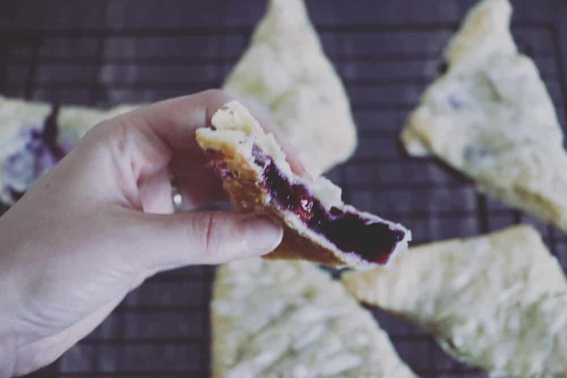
In this picture, how far from the camera is the bitten pastry seen at (295, 198)?
about 37.6 centimeters
Give the depth of the spot at pixel (247, 266) relative to the camera.
about 53.8 centimeters
Is the spot at pixel (181, 219) more in the foreground than the spot at pixel (295, 295)? Write 1 for yes and 0 for no.
1
If I'm looking through this camera, how far away is the spot at pixel (526, 187)?
about 55.6 centimeters
